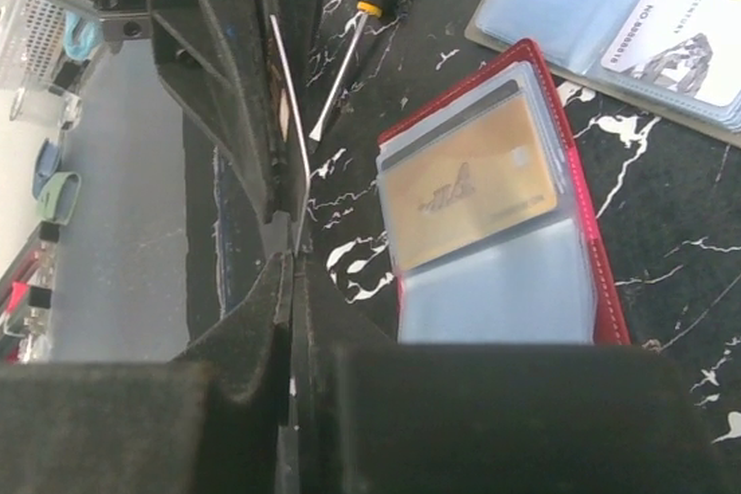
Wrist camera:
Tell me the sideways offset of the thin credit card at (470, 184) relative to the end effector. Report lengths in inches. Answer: right: 3.4 in
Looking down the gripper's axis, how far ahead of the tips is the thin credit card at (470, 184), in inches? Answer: 3.5 in
